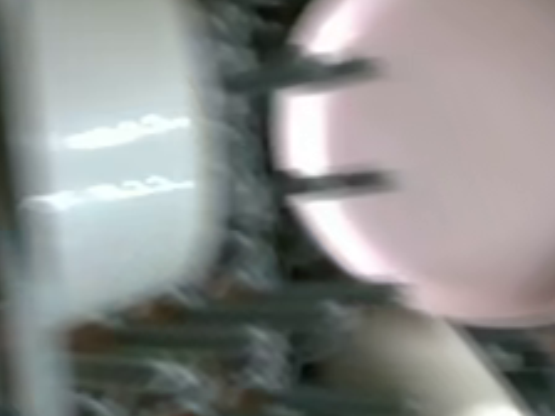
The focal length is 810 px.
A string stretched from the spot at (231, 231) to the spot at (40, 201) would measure 8.9 inches.
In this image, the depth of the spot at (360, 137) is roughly 17.1 inches.
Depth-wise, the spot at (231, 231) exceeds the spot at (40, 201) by 8.7 inches.
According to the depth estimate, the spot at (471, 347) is 16.7 inches from the camera.
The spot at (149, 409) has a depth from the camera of 14.1 inches.
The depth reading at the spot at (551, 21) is 16.0 inches.
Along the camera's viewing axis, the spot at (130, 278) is 8.6 inches out.
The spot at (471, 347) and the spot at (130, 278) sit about 9.9 inches from each other.
